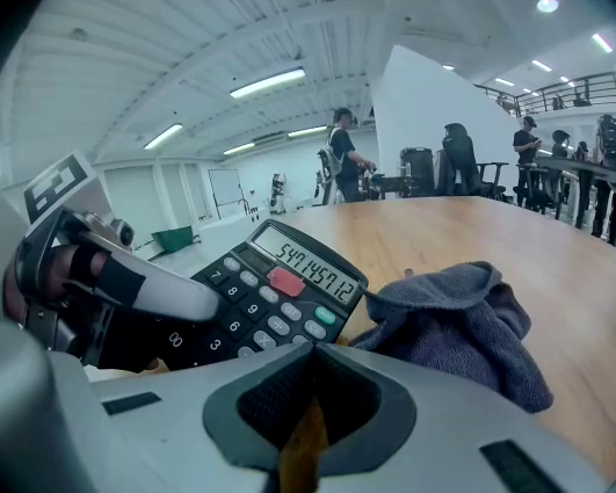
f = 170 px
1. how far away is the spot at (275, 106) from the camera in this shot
Roughly 342.7 cm.
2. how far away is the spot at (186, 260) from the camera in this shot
Roughly 320.9 cm.
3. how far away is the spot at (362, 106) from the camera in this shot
Roughly 360.9 cm.
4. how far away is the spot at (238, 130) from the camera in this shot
Roughly 425.5 cm.
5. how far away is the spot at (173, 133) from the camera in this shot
Roughly 329.0 cm.
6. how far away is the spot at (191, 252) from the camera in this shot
Roughly 370.9 cm.
